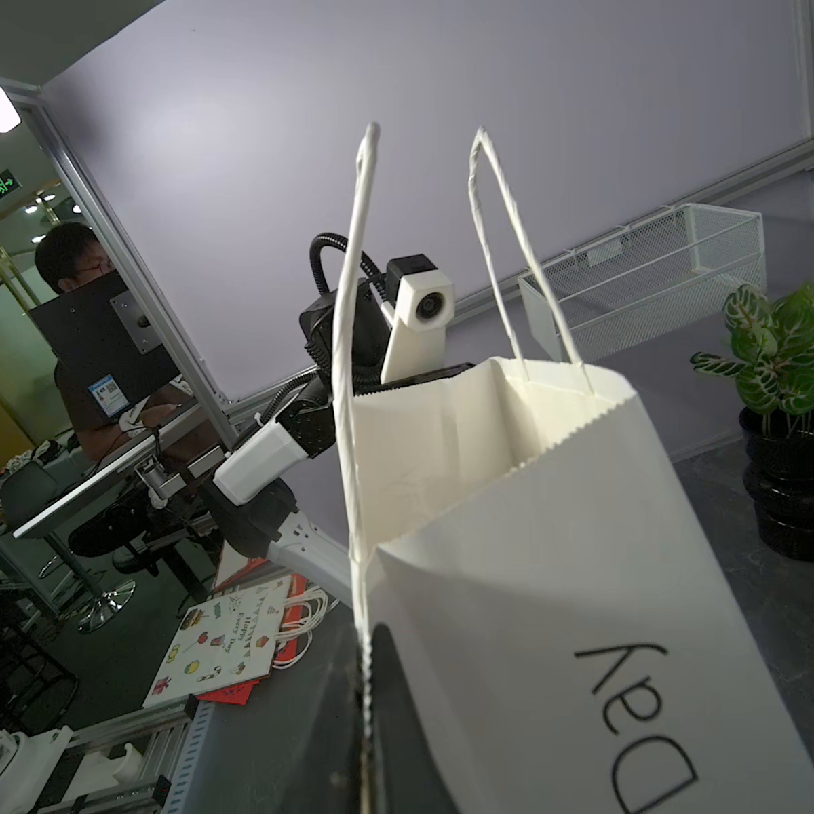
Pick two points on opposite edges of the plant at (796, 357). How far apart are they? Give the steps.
Real size ≈ 15.1 cm
Opposite edges: (791, 293), (802, 433)
Size in pixels = √((802 − 791)² + (433 − 293)²) = 140 px
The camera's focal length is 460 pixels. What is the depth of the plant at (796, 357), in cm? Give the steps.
Distance = focal length × real size / size in pixels = 460 × 15.1 / 140 = 49.6 cm
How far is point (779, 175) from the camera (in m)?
0.658
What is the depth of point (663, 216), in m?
0.669
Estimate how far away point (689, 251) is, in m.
0.679
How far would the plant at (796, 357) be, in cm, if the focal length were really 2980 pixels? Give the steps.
Distance = focal length × real size / size in pixels = 2980 × 15.1 / 140 = 321.4 cm
